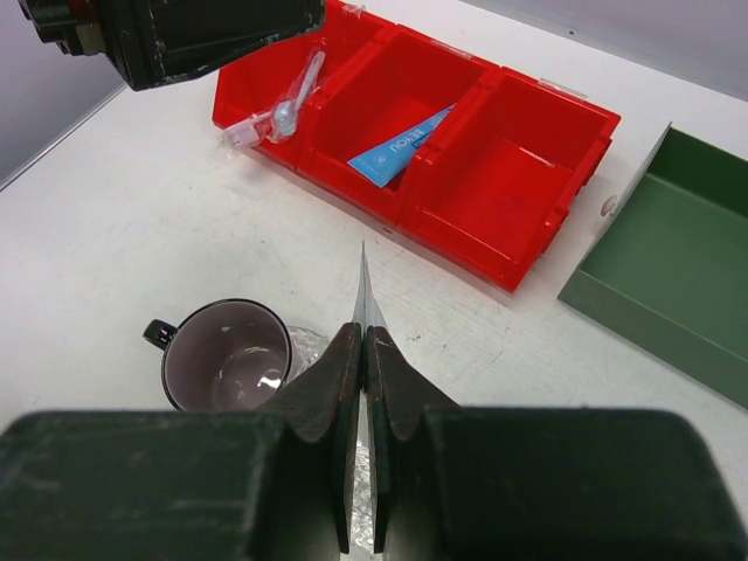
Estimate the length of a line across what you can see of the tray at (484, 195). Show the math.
Physical size ≈ 18.1 cm
Edges: (362, 207), (448, 47)
Size in the image = √((448 − 362)² + (207 − 47)²) = 182 px
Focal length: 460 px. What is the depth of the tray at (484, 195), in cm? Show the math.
Distance from the camera = focal length × physical size ÷ size in the image = 460 × 18.1 ÷ 182 = 45.7 cm
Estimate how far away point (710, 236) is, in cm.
42.7
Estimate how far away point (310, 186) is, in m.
0.48
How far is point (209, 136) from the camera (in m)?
0.52
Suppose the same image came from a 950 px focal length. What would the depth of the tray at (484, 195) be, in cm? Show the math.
Distance from the camera = focal length × physical size ÷ size in the image = 950 × 18.1 ÷ 182 = 94.5 cm
